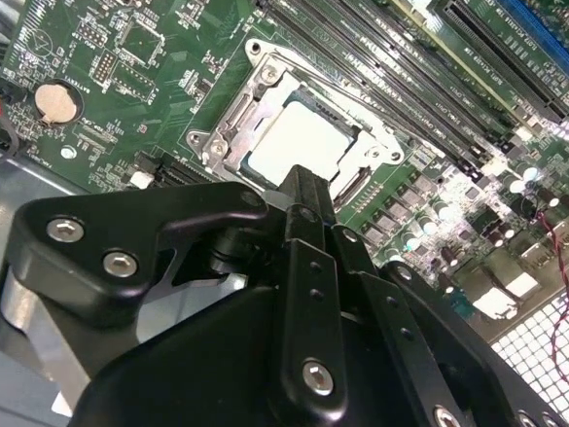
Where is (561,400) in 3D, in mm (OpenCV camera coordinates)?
(140, 94, 196)

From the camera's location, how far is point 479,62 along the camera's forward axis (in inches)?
7.63

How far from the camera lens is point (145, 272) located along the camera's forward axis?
71 millimetres

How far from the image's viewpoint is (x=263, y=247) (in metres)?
0.113

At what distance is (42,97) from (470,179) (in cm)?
23.7

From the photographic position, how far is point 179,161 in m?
0.214

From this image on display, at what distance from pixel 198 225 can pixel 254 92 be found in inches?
4.67

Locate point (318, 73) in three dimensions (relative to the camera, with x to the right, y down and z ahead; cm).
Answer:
(1.7, -7.0, 19.2)

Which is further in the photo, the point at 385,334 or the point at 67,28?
the point at 67,28

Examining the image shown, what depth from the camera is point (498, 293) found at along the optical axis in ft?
0.759

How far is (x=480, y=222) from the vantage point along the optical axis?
0.239 metres

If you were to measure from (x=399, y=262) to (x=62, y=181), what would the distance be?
7.54 inches

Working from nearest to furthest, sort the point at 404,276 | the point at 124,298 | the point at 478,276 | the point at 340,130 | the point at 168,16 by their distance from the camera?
the point at 124,298 < the point at 404,276 < the point at 168,16 < the point at 340,130 < the point at 478,276

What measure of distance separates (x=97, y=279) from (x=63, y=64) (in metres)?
0.169

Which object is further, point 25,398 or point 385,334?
point 25,398

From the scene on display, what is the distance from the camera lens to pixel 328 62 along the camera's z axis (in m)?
0.190

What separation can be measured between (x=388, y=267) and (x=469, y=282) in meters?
0.155

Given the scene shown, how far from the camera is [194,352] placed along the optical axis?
0.214 ft

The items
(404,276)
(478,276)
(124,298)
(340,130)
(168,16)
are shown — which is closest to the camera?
(124,298)

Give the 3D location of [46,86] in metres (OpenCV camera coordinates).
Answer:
(-0.118, -0.063, 0.186)

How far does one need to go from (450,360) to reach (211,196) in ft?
0.243

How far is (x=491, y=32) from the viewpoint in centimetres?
18.0

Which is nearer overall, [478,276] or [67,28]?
[67,28]
